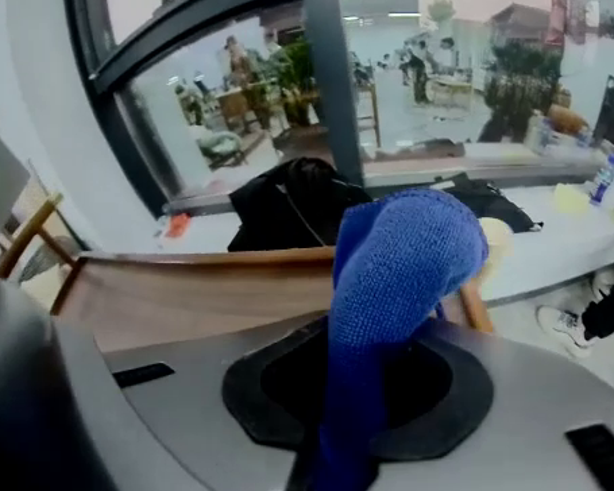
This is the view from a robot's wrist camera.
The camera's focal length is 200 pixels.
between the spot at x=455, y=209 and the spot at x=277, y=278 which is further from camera the spot at x=277, y=278
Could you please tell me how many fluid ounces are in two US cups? 16 US fluid ounces
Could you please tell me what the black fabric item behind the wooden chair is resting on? It is resting on the white ledge by the window.
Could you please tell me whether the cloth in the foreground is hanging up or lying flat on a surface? Held up, not lying flat
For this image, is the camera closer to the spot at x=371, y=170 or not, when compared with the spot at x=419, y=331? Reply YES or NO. NO
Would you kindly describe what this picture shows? A blue textured cloth is held up by a grey and black gripper in front of a wooden chair, with a white ledge and large windows behind it.
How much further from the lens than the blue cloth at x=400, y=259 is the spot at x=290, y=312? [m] 0.102 m
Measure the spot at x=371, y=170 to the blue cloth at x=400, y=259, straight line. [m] 0.621 m
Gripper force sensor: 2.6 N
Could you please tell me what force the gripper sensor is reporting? The gripper force sensor is reporting 2.6 N.
